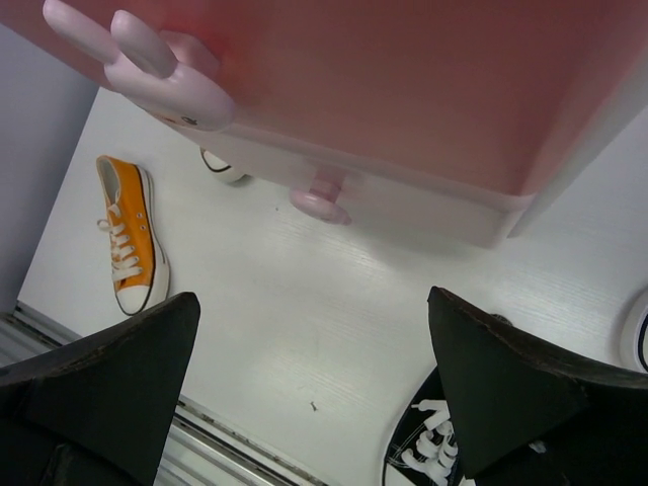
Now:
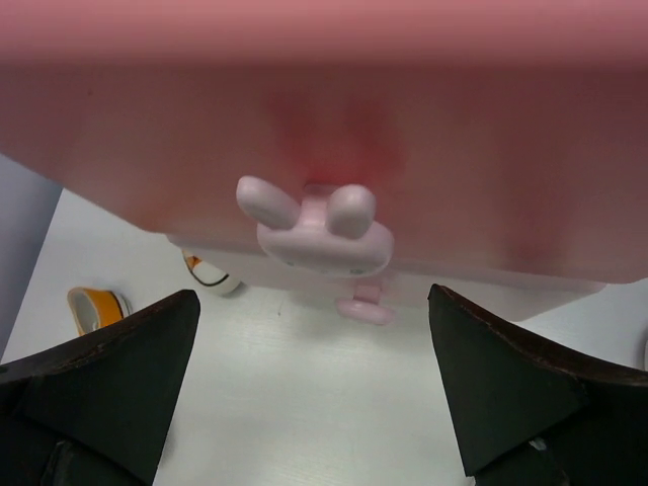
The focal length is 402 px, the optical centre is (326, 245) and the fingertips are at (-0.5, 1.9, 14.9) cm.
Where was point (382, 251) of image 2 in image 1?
[209, 106]
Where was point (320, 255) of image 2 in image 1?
[143, 94]
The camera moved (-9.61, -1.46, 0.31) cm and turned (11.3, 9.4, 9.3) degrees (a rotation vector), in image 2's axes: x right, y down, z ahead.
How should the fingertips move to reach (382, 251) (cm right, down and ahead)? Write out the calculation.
In image 1: (209, 106)
Lens distortion: small
Without the rotation = (209, 106) rotated by (-11.3, -9.4, -9.3) degrees = (125, 210)
Parallax in x = 125 - 382 = -257 px
Pixels from centre = 125 - 326 = -201 px
Depth = (focal length · move right - pixels from centre · move ahead) / parallax = (402 · (-9.61) - (-201) · 0.31) / (-257) = (-3863.22 - (-62.31)) / (-257) = -3800.91 / (-257) = 14.8 cm
Right of the camera = (x - centre x) · depth / focal length = (382 - 326) · 14.8 / 402 = 2.1 cm
Down from the camera = (y - centre y) · depth / focal length = (251 - 245) · 14.8 / 402 = 0.2 cm
From the fingertips = (right, down, depth) - fingertips = (2.1, 0.2, 14.8) - (-0.5, 1.9, 14.9) = (2.6, -1.7, -0.1) cm
Between the fingers? maybe
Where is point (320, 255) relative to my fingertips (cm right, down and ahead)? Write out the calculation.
In image 1: (143, 94)
Lens distortion: small
Without the rotation = (143, 94) rotated by (-11.3, -9.4, -9.3) degrees = (50, 207)
Parallax in x = 50 - 320 = -270 px
Pixels from centre = 50 - 326 = -276 px
Depth = (focal length · move right - pixels from centre · move ahead) / parallax = (402 · (-9.61) - (-276) · 0.31) / (-270) = (-3863.22 - (-85.56)) / (-270) = -3777.66 / (-270) = 14.0 cm
Right of the camera = (x - centre x) · depth / focal length = (320 - 326) · 14.0 / 402 = -0.2 cm
Down from the camera = (y - centre y) · depth / focal length = (255 - 245) · 14.0 / 402 = 0.3 cm
From the fingertips = (right, down, depth) - fingertips = (-0.2, 0.3, 14.0) - (-0.5, 1.9, 14.9) = (0.3, -1.6, -0.9) cm
Between the fingers? maybe
